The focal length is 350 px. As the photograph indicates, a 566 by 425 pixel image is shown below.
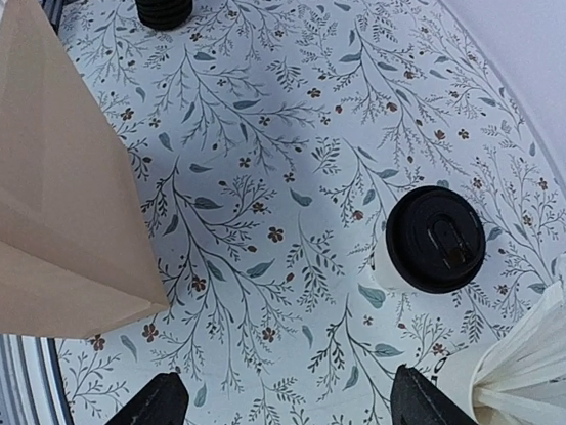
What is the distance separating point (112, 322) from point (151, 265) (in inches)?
2.78

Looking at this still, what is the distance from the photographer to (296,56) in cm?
46.0

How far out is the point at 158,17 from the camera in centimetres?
44.4

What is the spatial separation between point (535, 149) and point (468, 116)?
12.6 centimetres

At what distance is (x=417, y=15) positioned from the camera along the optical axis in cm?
51.3

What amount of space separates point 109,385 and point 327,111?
410mm

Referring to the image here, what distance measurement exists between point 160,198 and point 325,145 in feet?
0.67

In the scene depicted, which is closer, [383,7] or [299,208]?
[299,208]

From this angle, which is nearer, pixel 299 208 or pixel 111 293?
pixel 111 293

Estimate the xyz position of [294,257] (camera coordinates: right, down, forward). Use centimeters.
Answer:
(1.2, 4.7, 36.2)

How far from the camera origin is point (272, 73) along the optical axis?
44.8 centimetres

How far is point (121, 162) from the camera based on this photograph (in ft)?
1.14

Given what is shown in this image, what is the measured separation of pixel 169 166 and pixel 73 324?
0.701 ft

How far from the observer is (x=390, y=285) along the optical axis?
0.32 m

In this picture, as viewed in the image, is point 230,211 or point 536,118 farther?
point 536,118

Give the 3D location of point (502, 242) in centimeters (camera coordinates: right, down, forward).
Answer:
(27.2, 3.7, 37.5)

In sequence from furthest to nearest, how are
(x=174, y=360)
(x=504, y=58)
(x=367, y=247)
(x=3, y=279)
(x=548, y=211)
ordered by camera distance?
1. (x=504, y=58)
2. (x=548, y=211)
3. (x=367, y=247)
4. (x=174, y=360)
5. (x=3, y=279)

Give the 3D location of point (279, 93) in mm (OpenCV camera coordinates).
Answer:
(-4, -154, 435)

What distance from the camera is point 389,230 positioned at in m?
0.26

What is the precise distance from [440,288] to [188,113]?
1.148 feet

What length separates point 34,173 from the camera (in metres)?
0.15

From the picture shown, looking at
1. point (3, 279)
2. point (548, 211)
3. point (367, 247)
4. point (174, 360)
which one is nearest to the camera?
point (3, 279)

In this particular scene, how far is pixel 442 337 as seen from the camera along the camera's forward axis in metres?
0.34
